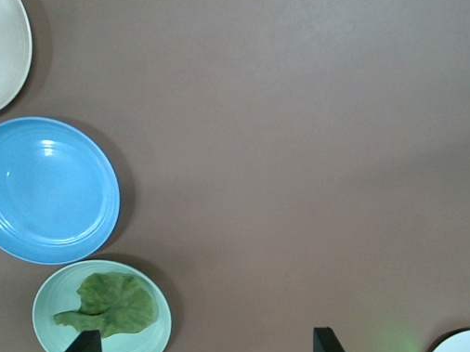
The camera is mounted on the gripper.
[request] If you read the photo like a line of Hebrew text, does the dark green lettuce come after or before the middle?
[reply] after
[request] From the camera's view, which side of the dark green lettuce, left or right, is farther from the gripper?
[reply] left
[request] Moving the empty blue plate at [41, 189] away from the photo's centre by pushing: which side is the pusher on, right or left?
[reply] right
